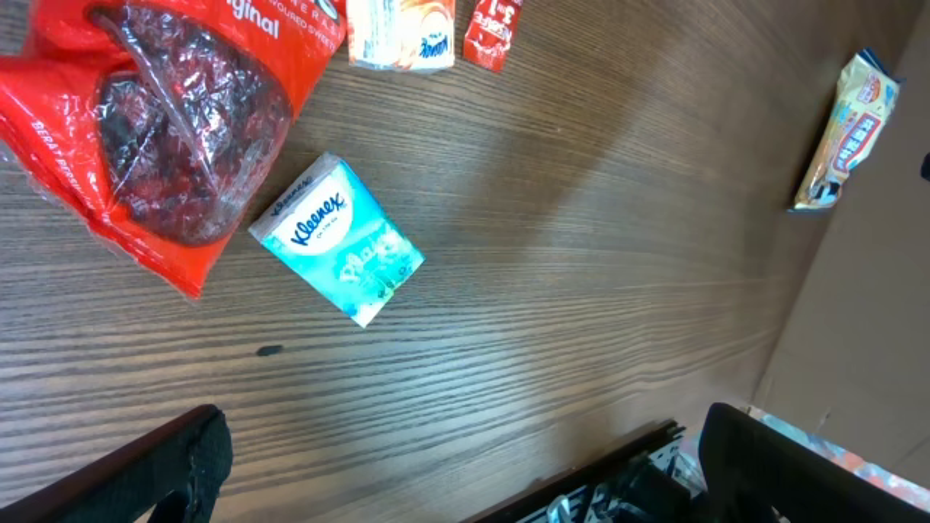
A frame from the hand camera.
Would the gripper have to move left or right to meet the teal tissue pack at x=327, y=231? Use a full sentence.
The lateral correction needed for the teal tissue pack at x=327, y=231 is to the left.

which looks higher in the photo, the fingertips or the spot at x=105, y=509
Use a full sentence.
The fingertips are higher in the photo.

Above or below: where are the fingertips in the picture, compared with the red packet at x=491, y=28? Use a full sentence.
The fingertips appear below the red packet at x=491, y=28 in the picture.

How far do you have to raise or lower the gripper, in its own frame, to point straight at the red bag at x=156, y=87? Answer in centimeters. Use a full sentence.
For the arm to point straight at the red bag at x=156, y=87, its up/down shift in the gripper frame is 5.8 cm up.

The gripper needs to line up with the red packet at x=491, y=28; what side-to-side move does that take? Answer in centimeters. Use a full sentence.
The lateral move that lines the hand up with the red packet at x=491, y=28 is 1.5 cm to the right.

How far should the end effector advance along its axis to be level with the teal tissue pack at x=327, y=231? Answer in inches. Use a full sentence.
To be level with the teal tissue pack at x=327, y=231, the gripper must still advance 4.9 in.

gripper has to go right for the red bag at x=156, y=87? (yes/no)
No

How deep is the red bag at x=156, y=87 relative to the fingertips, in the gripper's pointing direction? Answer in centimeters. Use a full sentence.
Along the tool axis, the red bag at x=156, y=87 sits beyond the tool tip by 7.5 cm.

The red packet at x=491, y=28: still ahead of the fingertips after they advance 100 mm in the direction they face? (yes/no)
Yes

